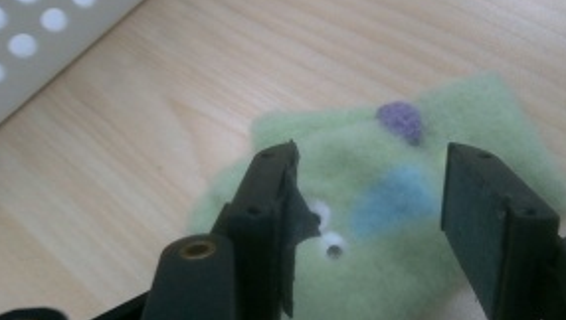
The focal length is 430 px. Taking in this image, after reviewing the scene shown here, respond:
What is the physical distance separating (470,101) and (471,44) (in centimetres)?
2.9

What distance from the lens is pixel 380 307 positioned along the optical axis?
0.125 meters

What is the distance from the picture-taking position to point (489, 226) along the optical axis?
0.239 feet

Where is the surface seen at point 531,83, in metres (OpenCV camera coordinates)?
(0.094, -0.029, 0.152)

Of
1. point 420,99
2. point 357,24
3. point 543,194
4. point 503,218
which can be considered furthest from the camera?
point 357,24

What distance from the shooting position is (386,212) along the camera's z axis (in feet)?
0.402

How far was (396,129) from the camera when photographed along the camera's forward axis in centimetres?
13.9

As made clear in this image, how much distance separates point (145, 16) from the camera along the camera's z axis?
0.655 ft

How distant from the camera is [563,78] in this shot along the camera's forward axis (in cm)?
15.1

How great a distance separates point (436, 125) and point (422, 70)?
2.9 cm

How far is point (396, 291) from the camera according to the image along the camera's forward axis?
0.413 ft

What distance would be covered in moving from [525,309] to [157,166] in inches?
5.30

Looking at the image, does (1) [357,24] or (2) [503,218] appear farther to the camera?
(1) [357,24]

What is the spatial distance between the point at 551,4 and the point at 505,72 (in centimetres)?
4.0

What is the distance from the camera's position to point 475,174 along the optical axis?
8.1cm

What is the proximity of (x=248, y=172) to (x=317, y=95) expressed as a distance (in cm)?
8.5

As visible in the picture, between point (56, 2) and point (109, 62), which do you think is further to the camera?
point (109, 62)

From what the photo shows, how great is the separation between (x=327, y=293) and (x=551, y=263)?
6.0cm

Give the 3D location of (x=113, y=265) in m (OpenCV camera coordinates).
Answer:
(-0.058, 0.036, 0.156)

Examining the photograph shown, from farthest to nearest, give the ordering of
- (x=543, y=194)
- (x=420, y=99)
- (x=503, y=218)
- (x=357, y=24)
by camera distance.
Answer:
(x=357, y=24), (x=420, y=99), (x=543, y=194), (x=503, y=218)

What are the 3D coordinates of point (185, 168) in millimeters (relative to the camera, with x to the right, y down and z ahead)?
(-36, 3, 166)

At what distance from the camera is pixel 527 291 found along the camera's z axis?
0.068 meters
